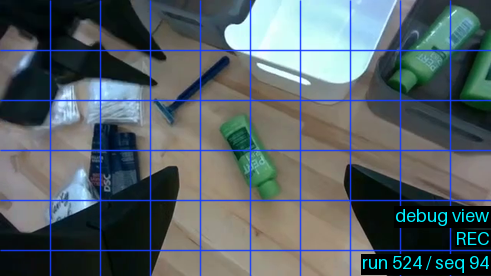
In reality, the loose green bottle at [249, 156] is 3 cm wide.
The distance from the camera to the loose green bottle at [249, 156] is 27 cm.
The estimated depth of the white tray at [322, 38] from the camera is 31 cm.
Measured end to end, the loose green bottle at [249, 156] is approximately 10 cm.
